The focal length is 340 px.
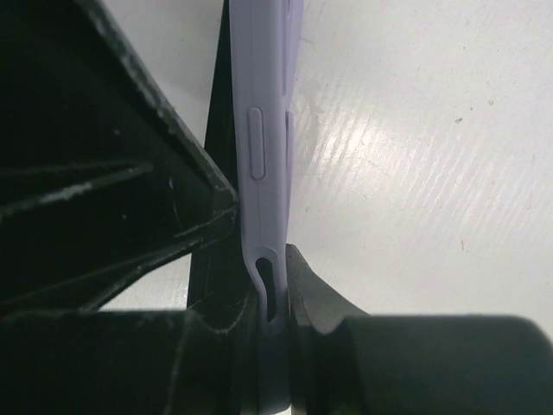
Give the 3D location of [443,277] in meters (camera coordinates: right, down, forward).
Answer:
(0.095, 0.037, 0.191)

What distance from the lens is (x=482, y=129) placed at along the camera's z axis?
0.538ft

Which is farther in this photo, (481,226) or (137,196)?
(481,226)

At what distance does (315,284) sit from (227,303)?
1.06 inches

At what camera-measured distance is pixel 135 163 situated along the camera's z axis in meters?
0.06

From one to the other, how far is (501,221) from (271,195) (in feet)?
0.50

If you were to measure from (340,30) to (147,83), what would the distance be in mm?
119

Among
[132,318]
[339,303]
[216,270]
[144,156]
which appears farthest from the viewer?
[216,270]

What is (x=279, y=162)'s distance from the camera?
9.1 cm

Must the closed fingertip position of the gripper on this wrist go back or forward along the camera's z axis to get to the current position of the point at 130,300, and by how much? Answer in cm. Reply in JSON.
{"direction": "forward", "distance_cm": 3.4}

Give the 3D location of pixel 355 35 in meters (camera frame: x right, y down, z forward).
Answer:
(0.034, -0.078, 0.147)

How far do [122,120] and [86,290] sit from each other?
0.104 feet

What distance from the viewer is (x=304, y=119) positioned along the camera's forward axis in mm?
157

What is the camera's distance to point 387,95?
0.16 metres

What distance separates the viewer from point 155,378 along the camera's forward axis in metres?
0.03

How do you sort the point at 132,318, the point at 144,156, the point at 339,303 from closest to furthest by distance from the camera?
1. the point at 132,318
2. the point at 144,156
3. the point at 339,303

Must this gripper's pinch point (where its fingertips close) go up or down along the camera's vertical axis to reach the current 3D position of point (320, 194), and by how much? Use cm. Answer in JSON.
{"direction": "up", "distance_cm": 2.6}

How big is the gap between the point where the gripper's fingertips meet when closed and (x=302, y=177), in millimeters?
41

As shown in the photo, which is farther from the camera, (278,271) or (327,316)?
(278,271)

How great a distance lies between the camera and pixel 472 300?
0.20 metres

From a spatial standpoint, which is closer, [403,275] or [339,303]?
[339,303]

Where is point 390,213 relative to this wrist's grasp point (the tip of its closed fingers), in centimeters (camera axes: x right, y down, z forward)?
(6.1, -1.7, 2.6)

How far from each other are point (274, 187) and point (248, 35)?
0.125 ft

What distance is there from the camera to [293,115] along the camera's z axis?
0.510 feet

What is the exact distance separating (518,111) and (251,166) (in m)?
0.15

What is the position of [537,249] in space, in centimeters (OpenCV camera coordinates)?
(14.7, 2.1, 18.9)

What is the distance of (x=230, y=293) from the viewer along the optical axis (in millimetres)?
91
